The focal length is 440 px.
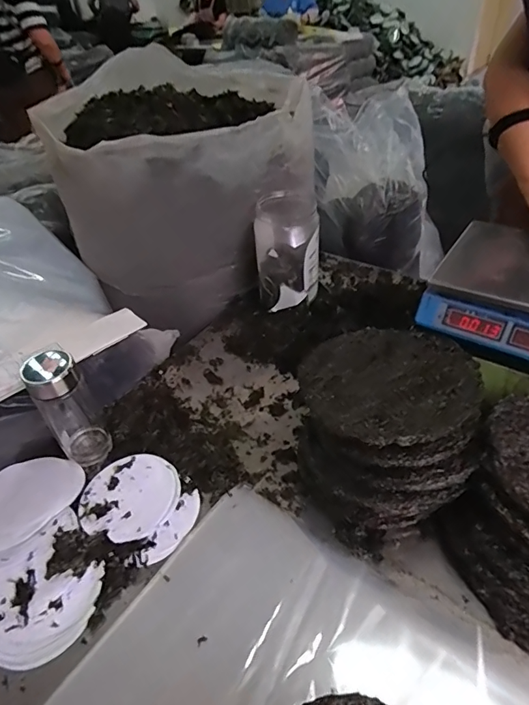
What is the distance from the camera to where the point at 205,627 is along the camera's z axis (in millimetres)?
467

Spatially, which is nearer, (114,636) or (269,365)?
(114,636)

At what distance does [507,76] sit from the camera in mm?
780

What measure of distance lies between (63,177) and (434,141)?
1.69m

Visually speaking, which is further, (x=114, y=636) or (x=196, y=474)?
(x=196, y=474)

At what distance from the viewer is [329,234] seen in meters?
1.06

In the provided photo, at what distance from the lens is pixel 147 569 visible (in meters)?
0.53

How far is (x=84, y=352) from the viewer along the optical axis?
0.66 metres

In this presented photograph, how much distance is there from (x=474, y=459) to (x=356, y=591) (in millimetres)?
193

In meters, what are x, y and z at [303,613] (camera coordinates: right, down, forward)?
(0.040, 0.266, 0.451)

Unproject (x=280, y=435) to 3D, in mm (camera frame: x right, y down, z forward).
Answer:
(24, 126, 670)

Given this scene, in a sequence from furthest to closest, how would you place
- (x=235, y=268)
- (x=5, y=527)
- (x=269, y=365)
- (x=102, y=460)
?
(x=235, y=268), (x=269, y=365), (x=102, y=460), (x=5, y=527)

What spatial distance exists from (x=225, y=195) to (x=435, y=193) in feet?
5.46

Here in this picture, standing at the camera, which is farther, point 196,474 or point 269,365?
point 269,365

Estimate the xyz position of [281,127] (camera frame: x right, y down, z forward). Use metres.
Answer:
(0.029, -0.391, 0.767)

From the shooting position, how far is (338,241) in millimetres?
1079

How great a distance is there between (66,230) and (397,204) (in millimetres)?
878

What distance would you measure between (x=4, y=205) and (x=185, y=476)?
94.7 cm

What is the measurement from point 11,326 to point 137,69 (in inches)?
30.92

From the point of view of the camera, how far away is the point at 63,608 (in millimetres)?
493

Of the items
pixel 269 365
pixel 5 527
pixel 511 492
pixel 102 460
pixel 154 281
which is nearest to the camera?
pixel 511 492

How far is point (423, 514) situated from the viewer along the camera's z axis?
1.731 ft

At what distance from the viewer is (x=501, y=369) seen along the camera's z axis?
65.5 centimetres
